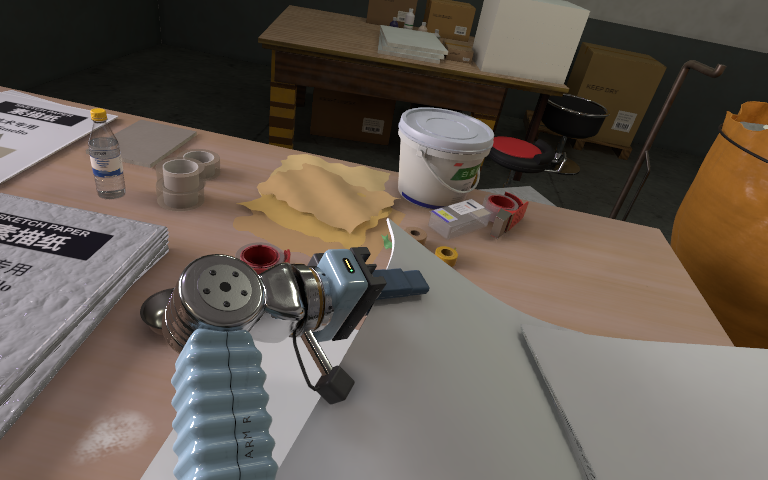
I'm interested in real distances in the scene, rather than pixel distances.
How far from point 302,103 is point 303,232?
10.313ft

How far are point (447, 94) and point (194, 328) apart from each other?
2.85m

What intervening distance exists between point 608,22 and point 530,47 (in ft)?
6.30

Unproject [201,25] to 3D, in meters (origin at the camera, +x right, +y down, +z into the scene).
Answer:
(-1.832, -2.153, 4.845)

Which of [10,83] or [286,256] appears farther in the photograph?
[10,83]

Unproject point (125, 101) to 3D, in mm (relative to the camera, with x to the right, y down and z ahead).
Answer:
(-1930, -1034, 3604)

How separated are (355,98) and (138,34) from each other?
258.4 cm

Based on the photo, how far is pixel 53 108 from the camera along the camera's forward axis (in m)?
1.53

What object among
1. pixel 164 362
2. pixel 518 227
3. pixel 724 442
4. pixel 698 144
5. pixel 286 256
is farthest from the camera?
pixel 698 144

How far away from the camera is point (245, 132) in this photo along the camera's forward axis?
3.49 metres

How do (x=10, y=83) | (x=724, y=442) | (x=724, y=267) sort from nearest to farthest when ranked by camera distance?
1. (x=724, y=442)
2. (x=724, y=267)
3. (x=10, y=83)

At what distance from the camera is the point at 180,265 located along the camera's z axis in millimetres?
1027

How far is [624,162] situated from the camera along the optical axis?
426.9 centimetres

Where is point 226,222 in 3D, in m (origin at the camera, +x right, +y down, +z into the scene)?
(-0.387, -0.043, 1.188)

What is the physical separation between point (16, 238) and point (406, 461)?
894mm

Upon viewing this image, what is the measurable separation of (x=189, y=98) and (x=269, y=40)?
4.563 ft

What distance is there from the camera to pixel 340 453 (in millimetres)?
432

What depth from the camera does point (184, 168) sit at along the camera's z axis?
4.033ft

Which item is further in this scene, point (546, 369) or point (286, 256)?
point (286, 256)

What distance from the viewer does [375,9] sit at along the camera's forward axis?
12.000ft

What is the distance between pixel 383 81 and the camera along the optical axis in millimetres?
2945

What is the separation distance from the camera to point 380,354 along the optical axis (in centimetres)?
47.2

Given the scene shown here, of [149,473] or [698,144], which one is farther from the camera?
[698,144]
